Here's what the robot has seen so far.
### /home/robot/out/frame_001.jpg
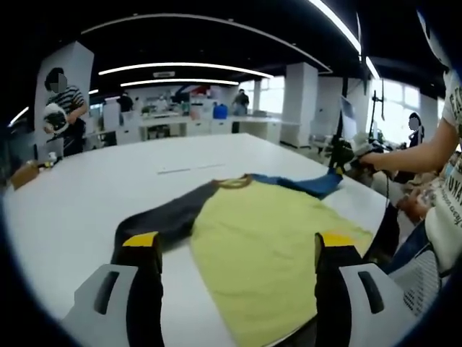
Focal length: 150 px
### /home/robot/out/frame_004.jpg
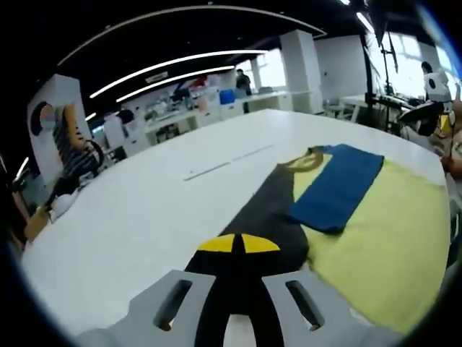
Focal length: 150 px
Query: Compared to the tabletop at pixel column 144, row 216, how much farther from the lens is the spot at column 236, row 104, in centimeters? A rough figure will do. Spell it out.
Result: two hundred eight centimetres
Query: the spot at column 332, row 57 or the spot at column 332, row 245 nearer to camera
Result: the spot at column 332, row 245
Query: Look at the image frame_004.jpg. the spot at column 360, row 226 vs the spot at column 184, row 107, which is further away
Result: the spot at column 184, row 107
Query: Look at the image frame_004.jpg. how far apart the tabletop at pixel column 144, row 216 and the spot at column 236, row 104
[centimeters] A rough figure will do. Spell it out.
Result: two hundred thirty-nine centimetres
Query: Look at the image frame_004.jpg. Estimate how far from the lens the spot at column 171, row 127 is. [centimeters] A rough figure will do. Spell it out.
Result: four hundred forty-one centimetres
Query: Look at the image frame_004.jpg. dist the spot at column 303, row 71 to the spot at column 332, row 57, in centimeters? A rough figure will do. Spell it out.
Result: one hundred twenty-eight centimetres
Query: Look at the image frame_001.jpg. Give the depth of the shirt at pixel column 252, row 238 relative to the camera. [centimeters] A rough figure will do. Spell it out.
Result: twenty-seven centimetres
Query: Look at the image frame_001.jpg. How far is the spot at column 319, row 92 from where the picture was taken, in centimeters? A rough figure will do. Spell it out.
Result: three hundred seventy-eight centimetres
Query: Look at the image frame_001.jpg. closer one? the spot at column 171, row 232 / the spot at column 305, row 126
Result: the spot at column 171, row 232
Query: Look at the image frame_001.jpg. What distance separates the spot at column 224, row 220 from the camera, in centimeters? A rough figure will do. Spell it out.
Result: thirty-one centimetres
